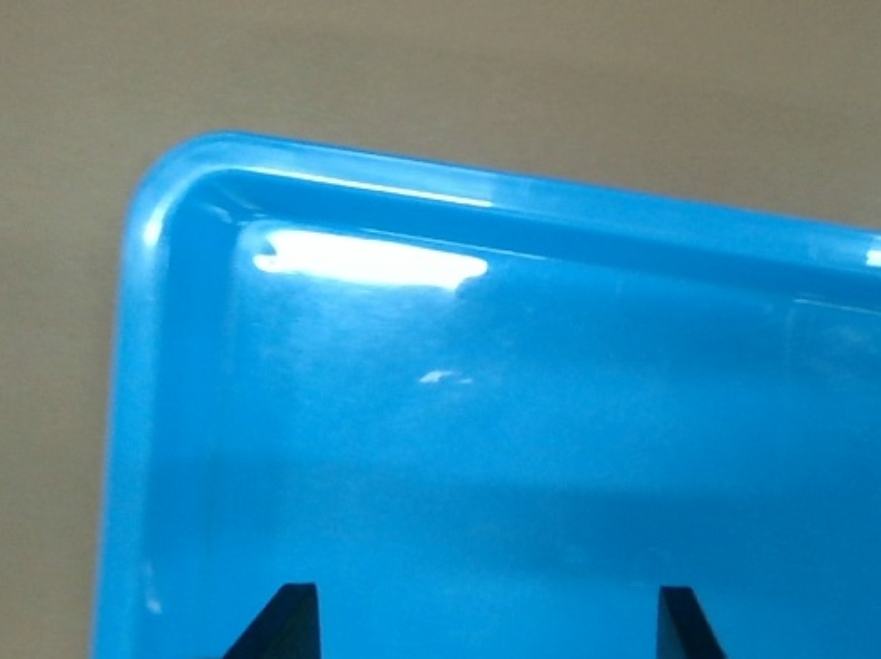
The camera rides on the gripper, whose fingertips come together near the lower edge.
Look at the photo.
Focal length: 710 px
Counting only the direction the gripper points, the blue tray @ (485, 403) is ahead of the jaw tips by 0.103 metres.
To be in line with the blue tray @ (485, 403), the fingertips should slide 0.007 metres to the left.
